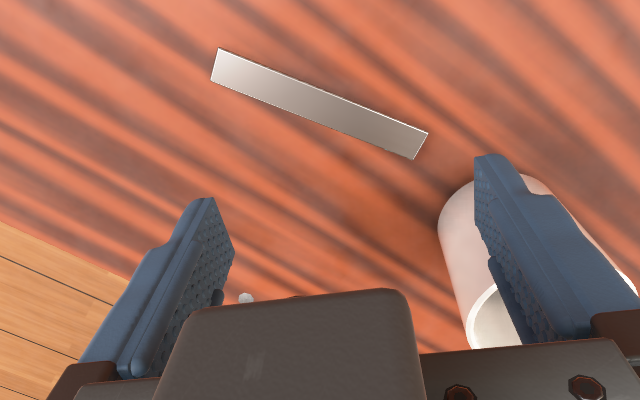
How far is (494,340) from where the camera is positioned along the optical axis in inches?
9.96

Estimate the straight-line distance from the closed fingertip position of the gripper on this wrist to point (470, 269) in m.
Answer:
0.110

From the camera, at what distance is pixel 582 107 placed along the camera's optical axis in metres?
0.254

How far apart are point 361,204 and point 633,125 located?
0.177 metres

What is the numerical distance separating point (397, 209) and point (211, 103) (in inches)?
5.77

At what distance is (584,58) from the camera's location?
0.785 feet

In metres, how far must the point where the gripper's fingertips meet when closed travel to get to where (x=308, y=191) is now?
0.139

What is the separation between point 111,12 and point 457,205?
24.1 centimetres

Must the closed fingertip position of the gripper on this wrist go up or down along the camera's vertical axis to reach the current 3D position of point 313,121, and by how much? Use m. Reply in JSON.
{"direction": "up", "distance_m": 0.053}

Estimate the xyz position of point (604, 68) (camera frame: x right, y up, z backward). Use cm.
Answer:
(16.5, 7.6, -24.2)

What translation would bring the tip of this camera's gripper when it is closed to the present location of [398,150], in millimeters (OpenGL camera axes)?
(42, 36, -114)

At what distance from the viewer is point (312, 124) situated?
10.57 inches

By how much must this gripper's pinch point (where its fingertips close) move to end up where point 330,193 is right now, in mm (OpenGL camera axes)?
(-2, 8, -137)

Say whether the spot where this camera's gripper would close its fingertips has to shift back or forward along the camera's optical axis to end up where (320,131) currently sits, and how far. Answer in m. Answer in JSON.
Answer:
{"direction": "forward", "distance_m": 0.113}

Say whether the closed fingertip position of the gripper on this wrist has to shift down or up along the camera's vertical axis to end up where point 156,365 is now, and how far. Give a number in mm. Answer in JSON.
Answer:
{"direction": "down", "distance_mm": 38}

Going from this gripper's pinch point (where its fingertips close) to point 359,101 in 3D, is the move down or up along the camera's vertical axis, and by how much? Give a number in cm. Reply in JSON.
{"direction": "up", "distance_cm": 6.5}

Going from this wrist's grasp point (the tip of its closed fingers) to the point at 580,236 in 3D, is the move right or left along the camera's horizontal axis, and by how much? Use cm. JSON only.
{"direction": "right", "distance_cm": 5.4}

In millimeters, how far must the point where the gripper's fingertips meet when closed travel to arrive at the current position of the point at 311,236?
161

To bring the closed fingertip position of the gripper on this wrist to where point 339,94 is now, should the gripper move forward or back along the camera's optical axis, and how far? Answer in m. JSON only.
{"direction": "forward", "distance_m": 0.099}

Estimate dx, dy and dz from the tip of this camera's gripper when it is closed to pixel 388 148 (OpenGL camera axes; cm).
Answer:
(3.6, 3.7, -11.4)
